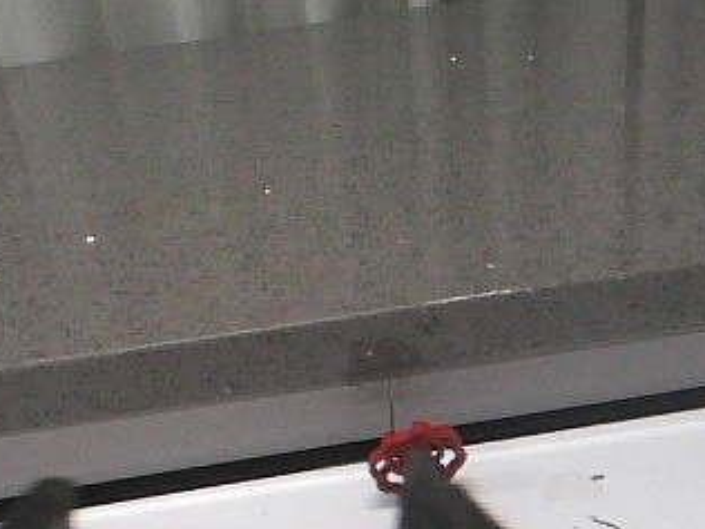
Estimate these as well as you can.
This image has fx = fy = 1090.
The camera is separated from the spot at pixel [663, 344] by 0.63 m.
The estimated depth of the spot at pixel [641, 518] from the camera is 0.56 m.
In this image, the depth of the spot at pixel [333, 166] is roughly 0.78 m.
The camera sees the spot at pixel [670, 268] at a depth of 0.59 m.
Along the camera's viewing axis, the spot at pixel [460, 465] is 0.58 m out.
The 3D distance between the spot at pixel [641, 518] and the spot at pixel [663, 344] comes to 0.11 m.
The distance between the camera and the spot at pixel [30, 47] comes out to 1.10 m.
